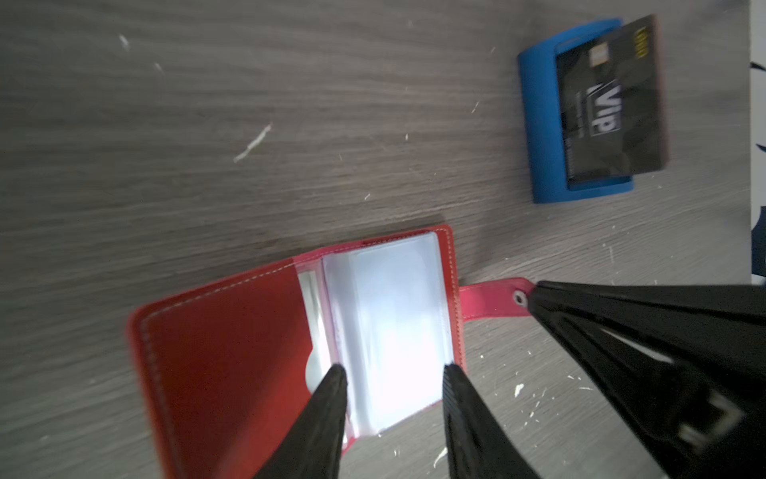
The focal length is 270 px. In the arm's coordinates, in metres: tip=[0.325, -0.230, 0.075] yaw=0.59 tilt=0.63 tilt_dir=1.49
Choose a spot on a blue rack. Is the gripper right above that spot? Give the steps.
Blue rack: pixel (539, 124)
Spot straight below the gripper: (348, 339)
Gap right in the image ≈ 0.141 m
Gap up in the image ≈ 0.125 m
Image right, in the arm's axes = (cos(yaw), sin(yaw)) = (cos(0.59), sin(0.59)) = (0.831, 0.556)
Image up, in the arm's axes = (-sin(yaw), cos(yaw)) = (-0.556, 0.831)
Move = gap right · image right + gap up · image up = 0.141 · (0.831, 0.556) + 0.125 · (-0.556, 0.831) = (0.048, 0.182) m
New position = tip + move = (0.325, -0.230) + (0.048, 0.182) = (0.373, -0.048) m
Distance to move = √(0.048² + 0.182²) = 0.188 m
Lined up (within 0.02 m)? 0.188 ≥ 0.02, so no
